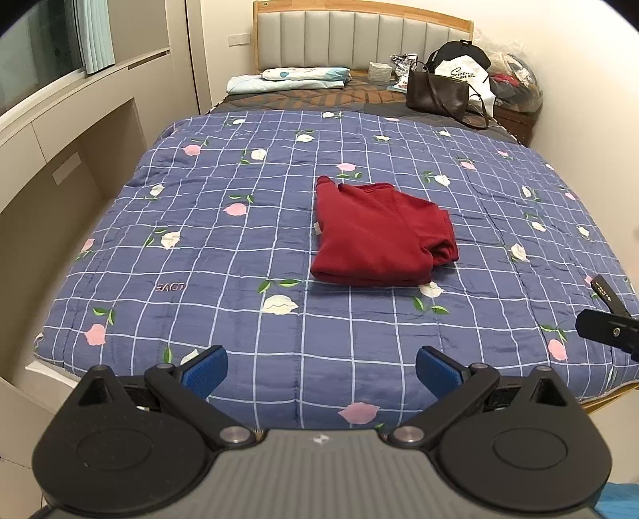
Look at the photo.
**Question:** Could you estimate how far the red garment at x=380, y=236 is from the camera?
**Answer:** 19.0 inches

**Question:** Give the 3D distance separating the spot at pixel x=372, y=402 and the red garment at x=380, y=236.
**Answer:** 10.4 inches

**Question:** So how far is the spot at pixel x=156, y=297 from the blue checked quilt at x=240, y=248?
**Answer:** 7.3 inches

